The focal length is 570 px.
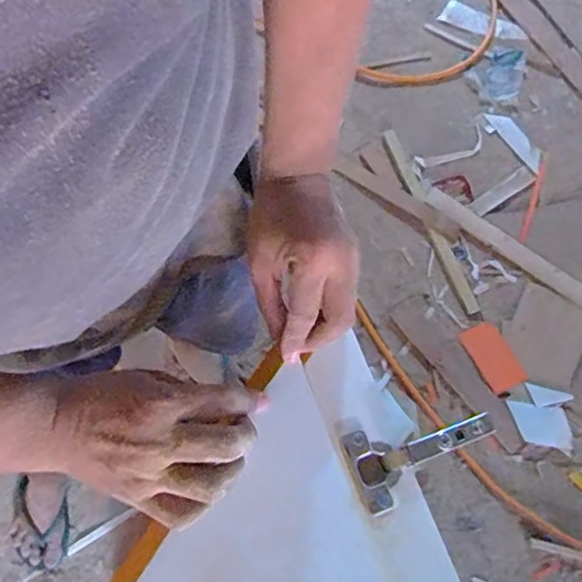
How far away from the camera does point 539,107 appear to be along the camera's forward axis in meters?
1.524

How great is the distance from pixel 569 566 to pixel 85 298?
1.295 meters

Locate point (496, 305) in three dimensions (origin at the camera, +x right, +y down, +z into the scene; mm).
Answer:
(495, 36, 1381)

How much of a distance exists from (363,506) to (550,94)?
1444 mm

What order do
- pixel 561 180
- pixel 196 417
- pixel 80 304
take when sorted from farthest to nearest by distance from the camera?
pixel 561 180
pixel 196 417
pixel 80 304

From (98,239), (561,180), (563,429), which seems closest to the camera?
(98,239)

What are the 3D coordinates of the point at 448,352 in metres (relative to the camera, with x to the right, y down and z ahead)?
(0.372, 0.144, 1.353)

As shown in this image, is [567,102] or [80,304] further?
[567,102]

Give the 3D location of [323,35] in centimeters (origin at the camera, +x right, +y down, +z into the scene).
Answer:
(2.1, -16.4, 36.7)

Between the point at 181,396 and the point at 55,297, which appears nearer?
the point at 55,297

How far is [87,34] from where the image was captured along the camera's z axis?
17.8cm

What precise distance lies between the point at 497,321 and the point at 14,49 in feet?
4.387

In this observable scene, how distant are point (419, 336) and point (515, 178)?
19.32 inches

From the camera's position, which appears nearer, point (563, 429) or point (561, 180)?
point (563, 429)

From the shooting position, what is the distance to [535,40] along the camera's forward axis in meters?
1.575

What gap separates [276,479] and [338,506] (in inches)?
1.93

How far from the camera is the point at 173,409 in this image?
36.6cm

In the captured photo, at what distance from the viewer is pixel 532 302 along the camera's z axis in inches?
54.29

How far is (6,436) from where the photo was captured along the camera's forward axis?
0.350m

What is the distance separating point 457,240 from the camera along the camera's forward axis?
4.656 feet

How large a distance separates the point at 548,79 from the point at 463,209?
45.0 cm

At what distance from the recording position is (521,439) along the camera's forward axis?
4.206ft

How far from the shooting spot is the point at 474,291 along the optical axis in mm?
1393
